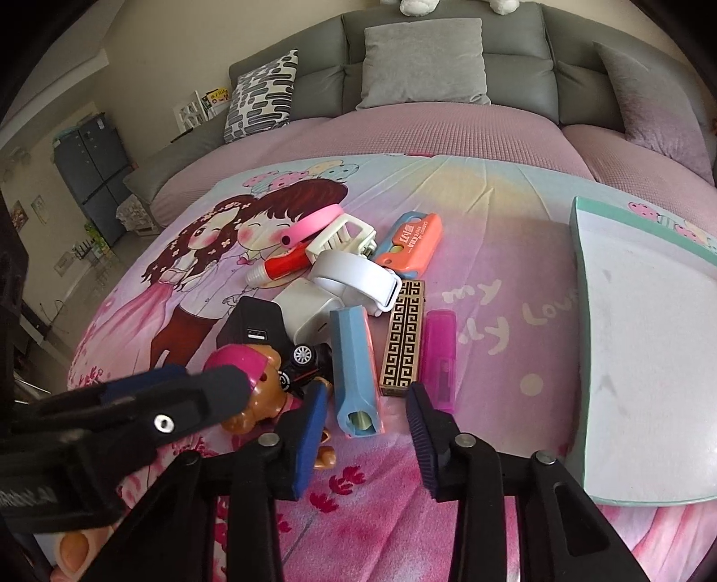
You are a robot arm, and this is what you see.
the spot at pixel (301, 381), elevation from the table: 0.8 in
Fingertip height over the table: 0.9 in
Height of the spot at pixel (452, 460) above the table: 2.2 in
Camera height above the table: 5.7 in
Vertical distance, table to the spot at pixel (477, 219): 0.0 in
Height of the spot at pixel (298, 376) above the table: 0.9 in
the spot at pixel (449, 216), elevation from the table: 0.0 in
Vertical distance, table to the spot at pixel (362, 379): 1.3 in
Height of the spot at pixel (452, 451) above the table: 2.2 in
